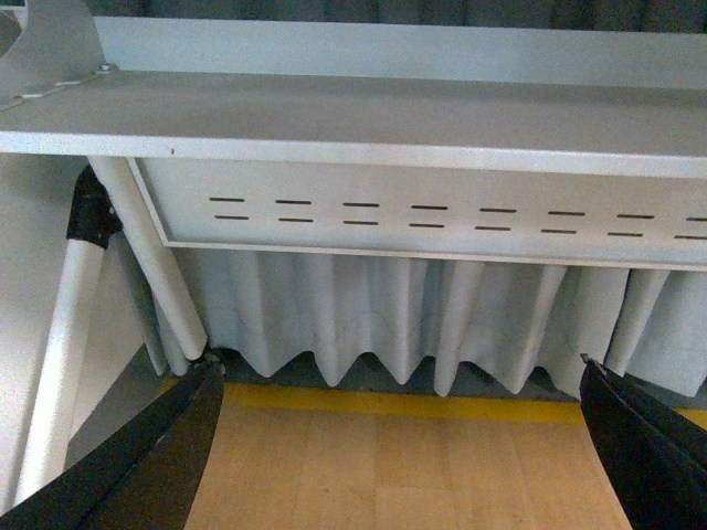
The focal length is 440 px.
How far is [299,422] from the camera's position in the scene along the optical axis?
0.742 m

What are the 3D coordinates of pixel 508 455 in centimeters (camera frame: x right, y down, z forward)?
(25.3, 30.0, 71.4)

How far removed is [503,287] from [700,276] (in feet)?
0.964

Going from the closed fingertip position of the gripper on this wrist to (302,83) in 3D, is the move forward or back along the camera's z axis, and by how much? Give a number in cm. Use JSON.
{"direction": "forward", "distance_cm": 42.3}

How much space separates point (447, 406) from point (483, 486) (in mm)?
135

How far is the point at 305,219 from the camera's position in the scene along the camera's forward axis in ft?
1.874

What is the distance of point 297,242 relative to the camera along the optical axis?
0.596 m

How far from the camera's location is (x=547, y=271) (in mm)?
719

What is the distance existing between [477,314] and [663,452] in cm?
75.1

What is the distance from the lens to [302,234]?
0.587 metres

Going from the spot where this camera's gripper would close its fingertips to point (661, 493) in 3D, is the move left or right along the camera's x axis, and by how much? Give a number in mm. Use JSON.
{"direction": "right", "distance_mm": 44}

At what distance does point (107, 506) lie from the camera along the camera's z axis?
0.204 ft

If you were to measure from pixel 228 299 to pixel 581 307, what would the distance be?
58.3cm

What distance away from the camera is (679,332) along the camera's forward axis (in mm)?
689

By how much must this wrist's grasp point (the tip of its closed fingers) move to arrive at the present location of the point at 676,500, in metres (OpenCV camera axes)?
(0.044, 0.016, -0.030)

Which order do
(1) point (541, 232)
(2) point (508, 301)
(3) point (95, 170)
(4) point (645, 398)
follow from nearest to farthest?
(4) point (645, 398) < (3) point (95, 170) < (1) point (541, 232) < (2) point (508, 301)

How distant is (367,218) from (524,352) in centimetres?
37.7

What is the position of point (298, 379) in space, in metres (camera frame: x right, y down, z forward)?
(-0.098, 0.195, 0.795)

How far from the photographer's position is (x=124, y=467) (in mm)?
67

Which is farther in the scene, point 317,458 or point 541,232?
point 317,458

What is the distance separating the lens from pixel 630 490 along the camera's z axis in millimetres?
82

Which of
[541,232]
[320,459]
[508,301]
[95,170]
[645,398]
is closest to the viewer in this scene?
[645,398]

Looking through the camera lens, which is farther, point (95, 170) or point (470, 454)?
point (470, 454)

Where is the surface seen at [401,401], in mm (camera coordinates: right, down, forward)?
(84, 226, 766)

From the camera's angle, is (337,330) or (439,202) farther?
(337,330)

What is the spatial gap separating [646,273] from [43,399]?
807mm

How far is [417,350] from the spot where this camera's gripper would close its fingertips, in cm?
70.3
